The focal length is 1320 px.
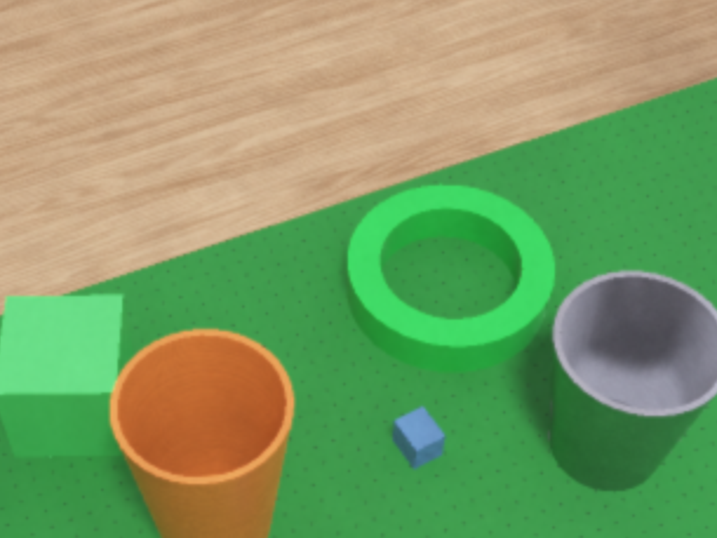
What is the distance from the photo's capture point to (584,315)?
0.631 meters

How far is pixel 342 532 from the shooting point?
632 millimetres

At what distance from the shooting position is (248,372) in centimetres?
58.3

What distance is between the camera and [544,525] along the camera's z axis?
63.9cm

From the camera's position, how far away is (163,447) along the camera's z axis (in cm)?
61.0

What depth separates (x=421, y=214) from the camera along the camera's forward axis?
2.403ft

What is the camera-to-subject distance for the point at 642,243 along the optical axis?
75.3 cm

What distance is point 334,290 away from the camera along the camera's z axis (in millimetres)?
725
